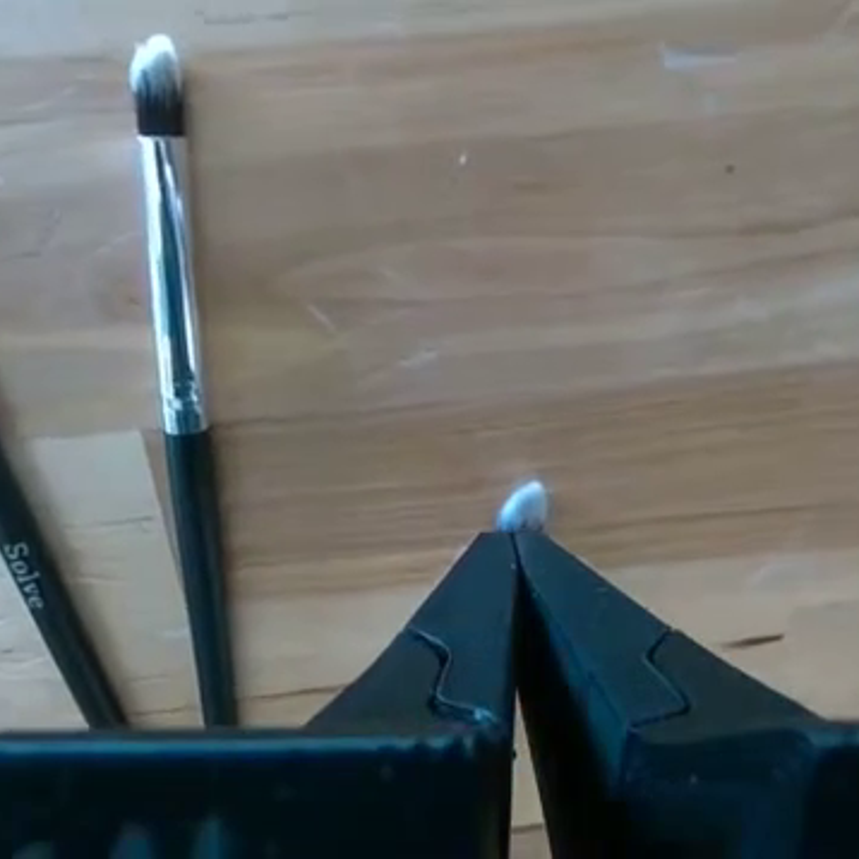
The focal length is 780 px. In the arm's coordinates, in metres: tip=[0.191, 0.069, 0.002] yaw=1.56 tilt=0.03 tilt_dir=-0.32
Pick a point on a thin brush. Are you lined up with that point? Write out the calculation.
Thin brush: at (524, 505)
Where the gripper would land: (515, 509)
Error right in the image: about 0.002 m
Error up in the image: about 0.001 m
Image right, in the arm's axes = (cos(yaw), sin(yaw)) = (cos(1.56), sin(1.56)) = (0.011, 1.000)
Image up, in the arm's axes = (-sin(yaw), cos(yaw)) = (-1.000, 0.011)
Move = error right * image right + error up * image up = 0.002 * (0.011, 1.000) + 0.001 * (-1.000, 0.011) = (-0.001, 0.002) m
Target = tip + move = (0.191, 0.069) + (-0.001, 0.002) = (0.190, 0.071) m
Length of the move = sqrt((-0.001)^2 + 0.002^2) = 0.002 m
Lined up (within 0.02 m)? 0.002 < 0.02, so yes
